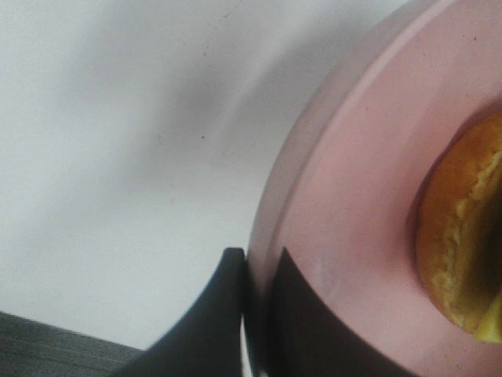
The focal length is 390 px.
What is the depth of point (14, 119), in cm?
17.0
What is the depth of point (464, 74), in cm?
12.5
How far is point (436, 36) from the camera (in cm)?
11.3
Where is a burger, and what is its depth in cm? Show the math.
Pixel: (463, 236)
Edges: (458, 138), (458, 326)
Size in pixels = 326 − 138 = 188 px
Physical size ≈ 6.5 cm
Distance = focal length × physical size ÷ size in pixels = 390 × 6.5 ÷ 188 = 13.5 cm
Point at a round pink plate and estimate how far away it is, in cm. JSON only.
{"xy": [361, 196], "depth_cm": 12.6}
